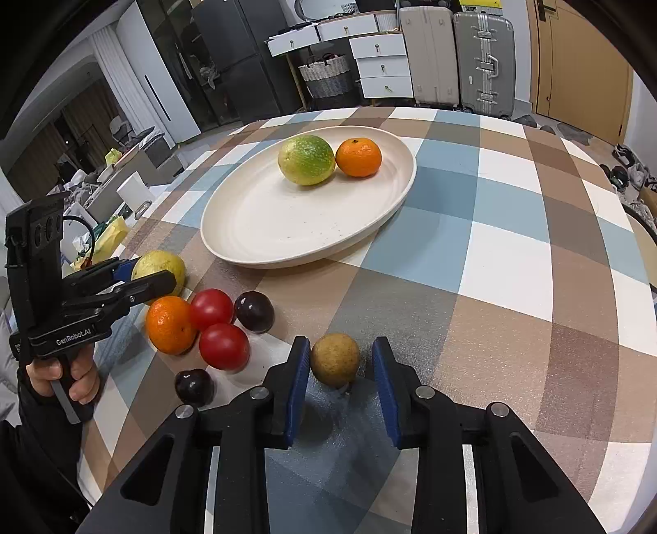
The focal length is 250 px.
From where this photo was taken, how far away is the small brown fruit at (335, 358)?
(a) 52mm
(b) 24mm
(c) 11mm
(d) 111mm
d
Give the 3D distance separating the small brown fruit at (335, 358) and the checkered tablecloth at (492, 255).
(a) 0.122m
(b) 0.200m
a
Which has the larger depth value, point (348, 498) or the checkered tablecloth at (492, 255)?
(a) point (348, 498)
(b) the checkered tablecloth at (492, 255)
b
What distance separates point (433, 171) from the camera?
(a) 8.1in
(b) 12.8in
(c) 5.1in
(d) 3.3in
a
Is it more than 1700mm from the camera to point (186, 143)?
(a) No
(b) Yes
b
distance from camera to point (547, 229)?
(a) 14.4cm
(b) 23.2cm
a
